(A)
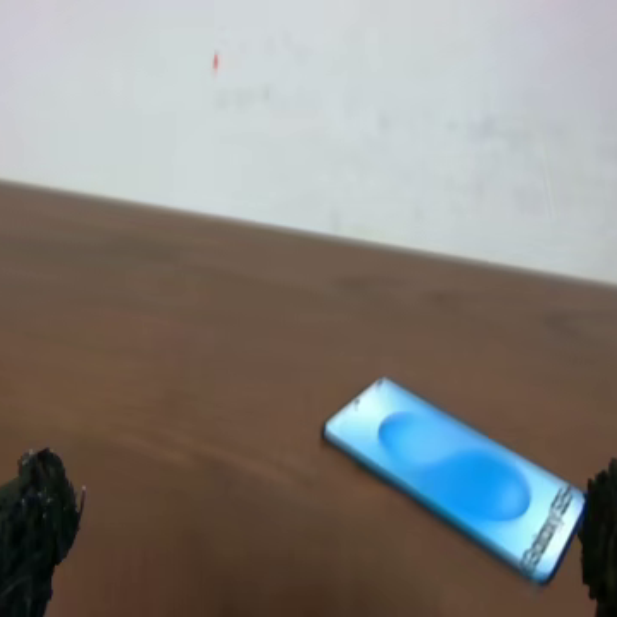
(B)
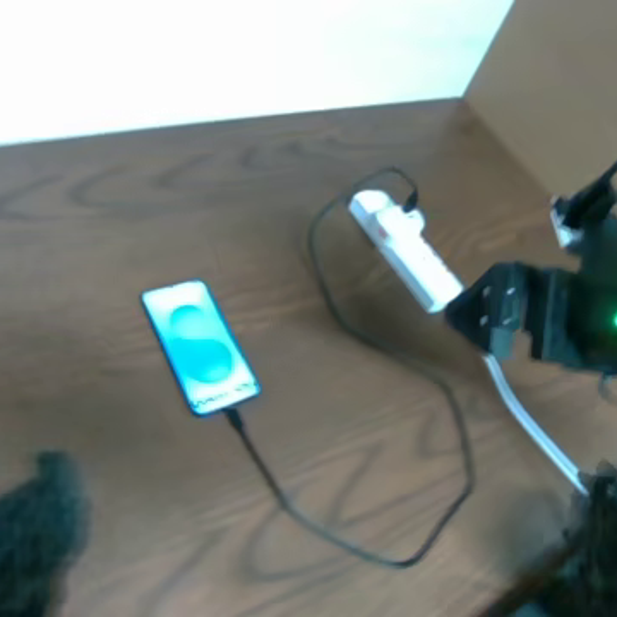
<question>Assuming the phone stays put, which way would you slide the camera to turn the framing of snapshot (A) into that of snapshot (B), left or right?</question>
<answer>right</answer>
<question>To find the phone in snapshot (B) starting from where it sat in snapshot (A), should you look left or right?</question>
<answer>left</answer>
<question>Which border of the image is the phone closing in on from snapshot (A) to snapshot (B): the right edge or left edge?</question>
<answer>left edge</answer>
